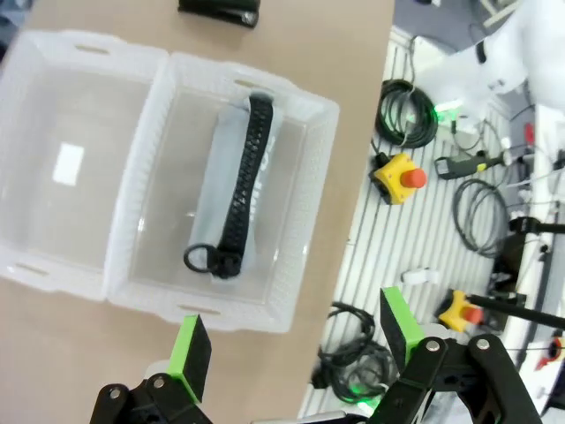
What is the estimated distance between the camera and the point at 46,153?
1.097ft

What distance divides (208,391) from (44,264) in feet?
0.94

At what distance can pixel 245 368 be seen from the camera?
426mm

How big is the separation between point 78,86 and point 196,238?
0.27m

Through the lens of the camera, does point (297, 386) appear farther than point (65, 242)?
Yes

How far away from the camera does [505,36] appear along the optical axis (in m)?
0.40

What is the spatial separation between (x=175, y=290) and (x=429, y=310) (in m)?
0.58

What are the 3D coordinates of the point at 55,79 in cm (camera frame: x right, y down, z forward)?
(-31.5, -18.8, 33.2)

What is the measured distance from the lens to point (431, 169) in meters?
0.67

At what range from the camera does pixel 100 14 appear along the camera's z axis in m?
0.35

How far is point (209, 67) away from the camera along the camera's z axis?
336 millimetres

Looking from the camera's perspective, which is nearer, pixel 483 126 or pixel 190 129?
pixel 190 129

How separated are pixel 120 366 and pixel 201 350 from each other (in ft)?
1.11

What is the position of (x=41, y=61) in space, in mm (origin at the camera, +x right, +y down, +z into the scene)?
(-333, -213, 310)

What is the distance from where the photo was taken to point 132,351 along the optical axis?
0.38 meters

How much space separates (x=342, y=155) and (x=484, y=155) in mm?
497

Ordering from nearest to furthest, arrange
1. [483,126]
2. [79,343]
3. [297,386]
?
[79,343]
[297,386]
[483,126]

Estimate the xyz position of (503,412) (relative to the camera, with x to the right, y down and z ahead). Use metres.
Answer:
(0.059, 0.053, 0.060)

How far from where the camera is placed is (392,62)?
2.086 ft

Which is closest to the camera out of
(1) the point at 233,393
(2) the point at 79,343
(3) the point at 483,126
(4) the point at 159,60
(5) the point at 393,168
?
(4) the point at 159,60

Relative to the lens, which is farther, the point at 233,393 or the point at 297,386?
the point at 297,386

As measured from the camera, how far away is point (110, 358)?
366 millimetres

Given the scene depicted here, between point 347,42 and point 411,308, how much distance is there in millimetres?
567
